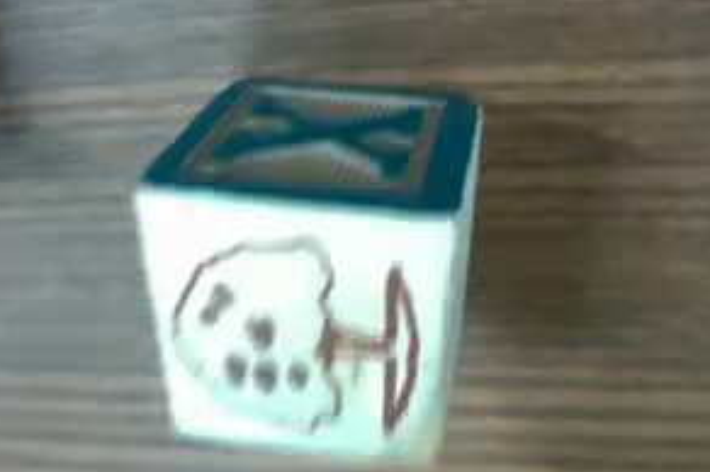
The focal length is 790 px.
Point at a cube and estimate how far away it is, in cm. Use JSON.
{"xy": [307, 186], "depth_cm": 7.1}
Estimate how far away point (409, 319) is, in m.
0.072
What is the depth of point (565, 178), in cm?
9.4
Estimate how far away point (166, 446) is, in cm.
13.1
